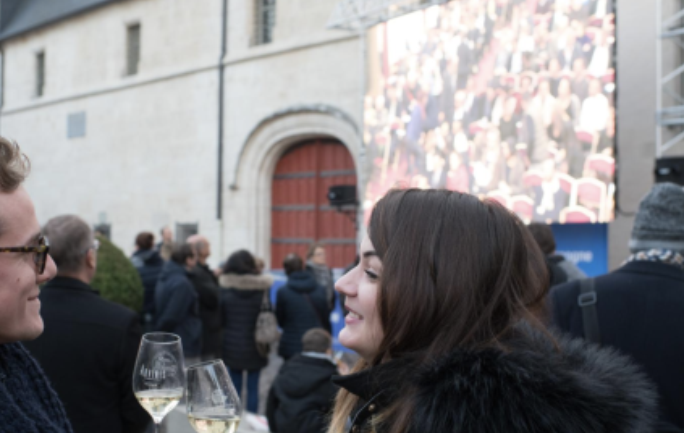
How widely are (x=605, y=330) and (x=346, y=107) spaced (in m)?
12.7

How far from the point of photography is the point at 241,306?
8608mm

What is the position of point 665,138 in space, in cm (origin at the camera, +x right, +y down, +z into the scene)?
(407, -98, 1147)

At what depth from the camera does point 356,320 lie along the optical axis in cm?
192

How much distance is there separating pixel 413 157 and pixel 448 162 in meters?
0.75

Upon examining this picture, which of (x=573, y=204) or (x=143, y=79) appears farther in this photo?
(x=143, y=79)

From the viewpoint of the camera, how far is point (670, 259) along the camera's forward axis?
3414 mm

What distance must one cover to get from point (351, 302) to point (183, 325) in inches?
254

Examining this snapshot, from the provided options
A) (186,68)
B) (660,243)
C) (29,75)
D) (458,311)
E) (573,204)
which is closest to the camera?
(458,311)

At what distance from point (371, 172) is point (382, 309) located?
1275cm

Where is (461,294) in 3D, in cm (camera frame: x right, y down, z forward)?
(24, 16, 176)

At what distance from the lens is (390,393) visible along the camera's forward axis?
5.84 feet

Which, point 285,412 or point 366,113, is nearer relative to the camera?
point 285,412

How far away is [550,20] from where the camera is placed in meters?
11.6

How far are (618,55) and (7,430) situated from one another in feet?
38.4

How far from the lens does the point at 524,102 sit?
12.0m

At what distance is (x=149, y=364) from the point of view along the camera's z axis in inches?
91.6

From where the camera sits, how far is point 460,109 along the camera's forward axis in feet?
42.6

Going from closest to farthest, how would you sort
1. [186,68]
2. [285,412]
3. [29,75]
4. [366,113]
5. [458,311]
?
1. [458,311]
2. [285,412]
3. [366,113]
4. [186,68]
5. [29,75]

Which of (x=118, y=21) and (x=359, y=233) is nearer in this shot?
(x=359, y=233)

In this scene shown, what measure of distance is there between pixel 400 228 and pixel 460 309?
21 centimetres

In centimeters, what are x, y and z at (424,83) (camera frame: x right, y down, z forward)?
(125, -203, 1363)

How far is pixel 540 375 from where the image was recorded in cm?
167
